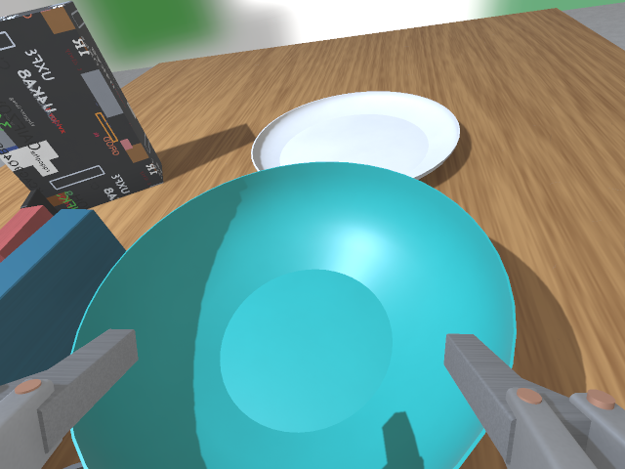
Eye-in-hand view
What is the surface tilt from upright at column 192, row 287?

49°

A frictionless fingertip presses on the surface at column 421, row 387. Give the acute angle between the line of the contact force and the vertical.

36°

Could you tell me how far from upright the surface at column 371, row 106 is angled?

67°

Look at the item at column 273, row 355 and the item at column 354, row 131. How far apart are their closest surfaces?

39 mm

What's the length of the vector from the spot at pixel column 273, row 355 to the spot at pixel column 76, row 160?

360 mm

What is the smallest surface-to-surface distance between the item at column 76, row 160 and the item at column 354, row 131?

135 mm

